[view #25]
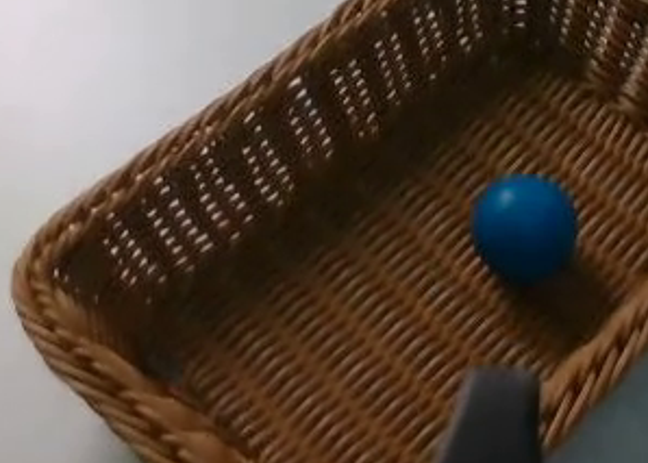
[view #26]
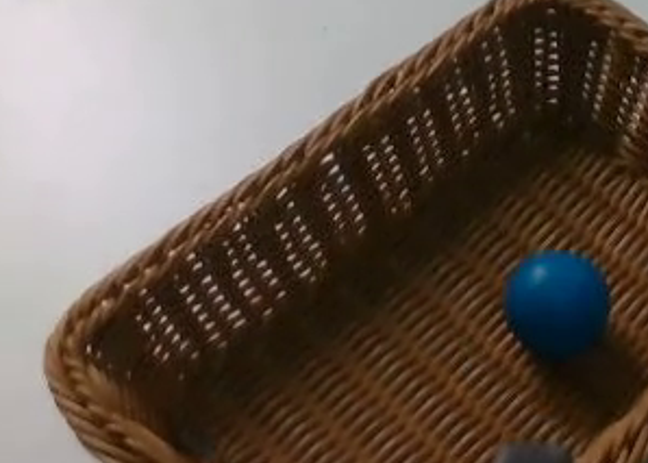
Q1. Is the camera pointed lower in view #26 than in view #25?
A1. no

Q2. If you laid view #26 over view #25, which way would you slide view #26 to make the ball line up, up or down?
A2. up

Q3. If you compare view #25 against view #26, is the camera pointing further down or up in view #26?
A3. up

